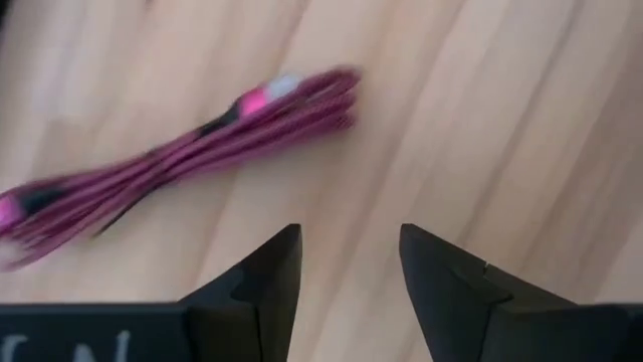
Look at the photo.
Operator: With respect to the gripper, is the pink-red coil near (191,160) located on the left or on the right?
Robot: Left
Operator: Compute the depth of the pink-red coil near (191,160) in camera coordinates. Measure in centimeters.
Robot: About 12.1 cm
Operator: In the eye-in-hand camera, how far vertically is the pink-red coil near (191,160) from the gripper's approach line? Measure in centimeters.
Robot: Up by 2.2 cm
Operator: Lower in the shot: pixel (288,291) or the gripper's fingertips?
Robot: Pixel (288,291)
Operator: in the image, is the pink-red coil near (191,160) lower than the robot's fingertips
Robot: No
